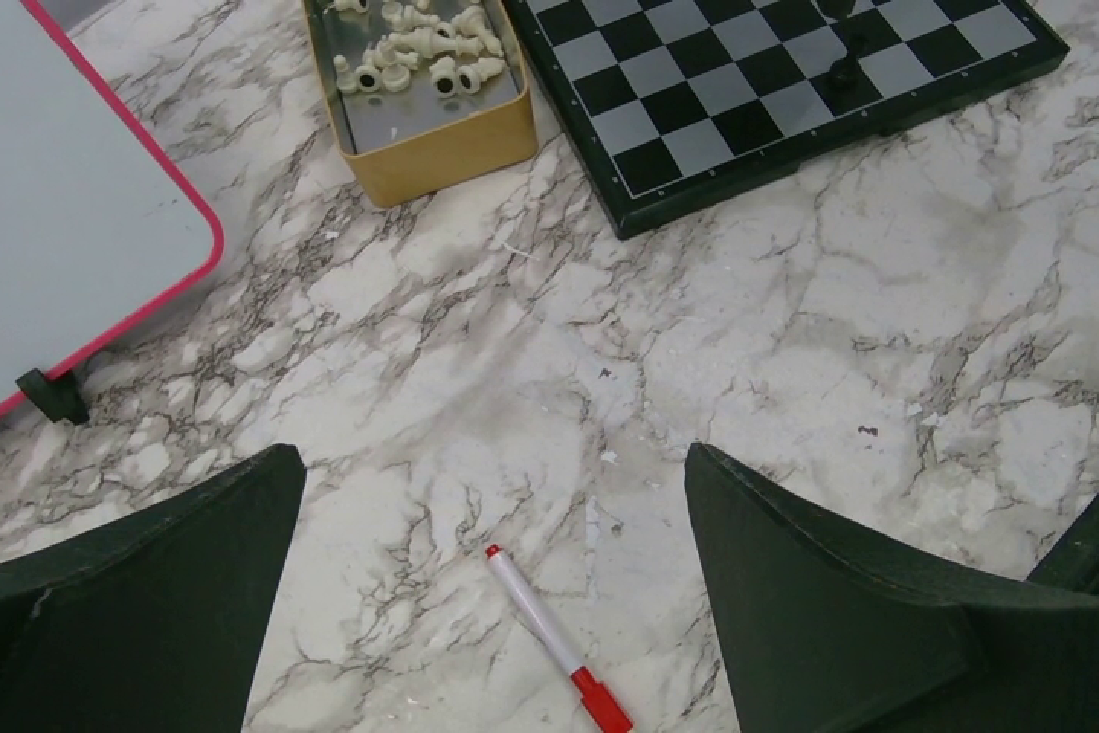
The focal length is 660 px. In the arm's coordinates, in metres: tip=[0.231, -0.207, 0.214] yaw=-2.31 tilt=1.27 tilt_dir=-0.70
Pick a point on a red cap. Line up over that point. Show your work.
Red cap: pixel (600, 703)
Spot straight below the gripper: (559, 565)
Gap right in the image ≈ 0.017 m
Gap up in the image ≈ -0.062 m
Image right, in the arm's axes = (cos(yaw), sin(yaw)) = (cos(-2.31), sin(-2.31)) = (-0.674, -0.739)
Image up, in the arm's axes = (-sin(yaw), cos(yaw)) = (0.739, -0.674)
Move = gap right × image right + gap up × image up = 0.017 × (-0.674, -0.739) + (-0.062) × (0.739, -0.674) = (-0.057, 0.029) m
Goal = tip + move = (0.231, -0.207) + (-0.057, 0.029) = (0.174, -0.178) m
Distance to move = √((-0.057)² + 0.029²) = 0.064 m
Already lined up (within 0.02 m)? 0.064 ≥ 0.02, so no
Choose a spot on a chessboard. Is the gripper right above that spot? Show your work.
Chessboard: pixel (695, 92)
Spot straight below the gripper: (559, 565)
Gap right in the image ≈ 0.091 m
Gap up in the image ≈ 0.271 m
Image right, in the arm's axes = (cos(yaw), sin(yaw)) = (cos(-2.31), sin(-2.31)) = (-0.674, -0.739)
Image up, in the arm's axes = (-sin(yaw), cos(yaw)) = (0.739, -0.674)
Move = gap right × image right + gap up × image up = 0.091 × (-0.674, -0.739) + 0.271 × (0.739, -0.674) = (0.139, -0.250) m
Goal = tip + move = (0.231, -0.207) + (0.139, -0.250) = (0.370, -0.457) m
Distance to move = √(0.139² + (-0.250)²) = 0.286 m
Lined up (within 0.02 m)? 0.286 ≥ 0.02, so no
